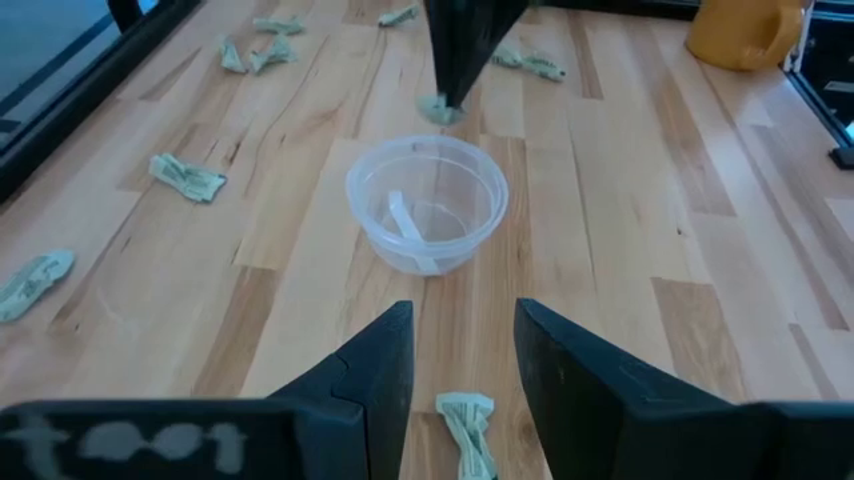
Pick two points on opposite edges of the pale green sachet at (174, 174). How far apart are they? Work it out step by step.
Physical size ≈ 6.0 cm
Edges: (149, 164), (216, 191)
Size in pixels = √((216 − 149)² + (191 − 164)²) = 72 px
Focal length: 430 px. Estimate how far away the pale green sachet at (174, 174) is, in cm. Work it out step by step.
Distance from the camera = focal length × physical size ÷ size in pixels = 430 × 6.0 ÷ 72 = 35.8 cm
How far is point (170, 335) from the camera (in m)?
0.267
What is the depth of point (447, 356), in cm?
27.0
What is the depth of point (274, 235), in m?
0.319
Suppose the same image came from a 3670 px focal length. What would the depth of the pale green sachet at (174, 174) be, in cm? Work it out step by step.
Distance from the camera = focal length × physical size ÷ size in pixels = 3670 × 6.0 ÷ 72 = 305.8 cm
